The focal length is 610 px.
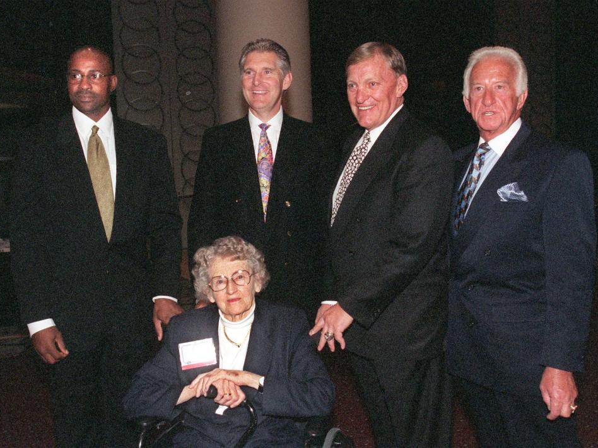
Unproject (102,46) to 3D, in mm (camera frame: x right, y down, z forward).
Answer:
(-764, -689, 2362)

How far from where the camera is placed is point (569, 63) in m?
8.65

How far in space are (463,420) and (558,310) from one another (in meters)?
1.97

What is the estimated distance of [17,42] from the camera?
20.4 feet

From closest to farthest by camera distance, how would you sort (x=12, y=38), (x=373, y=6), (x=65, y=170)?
(x=65, y=170) < (x=12, y=38) < (x=373, y=6)

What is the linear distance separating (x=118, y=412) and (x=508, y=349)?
1.52m

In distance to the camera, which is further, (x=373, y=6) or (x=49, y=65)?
(x=373, y=6)

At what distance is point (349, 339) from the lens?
6.86ft

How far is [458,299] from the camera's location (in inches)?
79.1

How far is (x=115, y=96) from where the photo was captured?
26.0 ft

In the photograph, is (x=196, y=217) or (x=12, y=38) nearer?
(x=196, y=217)

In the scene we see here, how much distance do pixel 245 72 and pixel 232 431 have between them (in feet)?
4.45

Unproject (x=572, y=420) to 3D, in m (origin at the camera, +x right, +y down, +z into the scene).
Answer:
(0.84, 0.60, 1.86)

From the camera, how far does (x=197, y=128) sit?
27.4ft

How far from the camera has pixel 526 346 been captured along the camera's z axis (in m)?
1.86

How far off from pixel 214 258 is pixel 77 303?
57 cm

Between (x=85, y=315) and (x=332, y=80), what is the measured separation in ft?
22.3

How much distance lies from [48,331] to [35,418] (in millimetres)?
1975

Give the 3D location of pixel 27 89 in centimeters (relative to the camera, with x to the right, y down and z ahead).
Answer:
(-272, -135, 609)

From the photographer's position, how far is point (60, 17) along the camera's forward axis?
21.4ft

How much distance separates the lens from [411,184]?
76.2 inches

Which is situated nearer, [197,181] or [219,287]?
[219,287]

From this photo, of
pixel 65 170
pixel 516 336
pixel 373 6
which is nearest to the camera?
pixel 516 336
